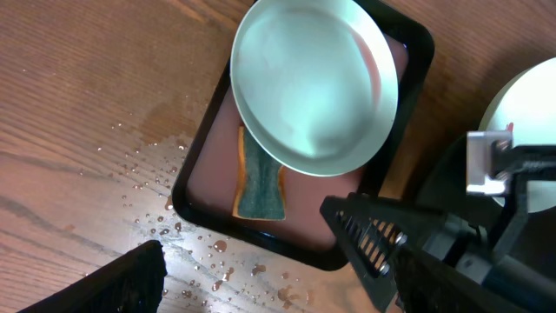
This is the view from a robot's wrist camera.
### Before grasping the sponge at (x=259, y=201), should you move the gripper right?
no

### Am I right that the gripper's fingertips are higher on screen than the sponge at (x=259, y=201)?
no

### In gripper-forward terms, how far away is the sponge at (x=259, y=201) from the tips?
~15.9 centimetres

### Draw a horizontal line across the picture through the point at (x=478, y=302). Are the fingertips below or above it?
above

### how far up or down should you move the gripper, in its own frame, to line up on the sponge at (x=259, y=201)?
8.9 centimetres down

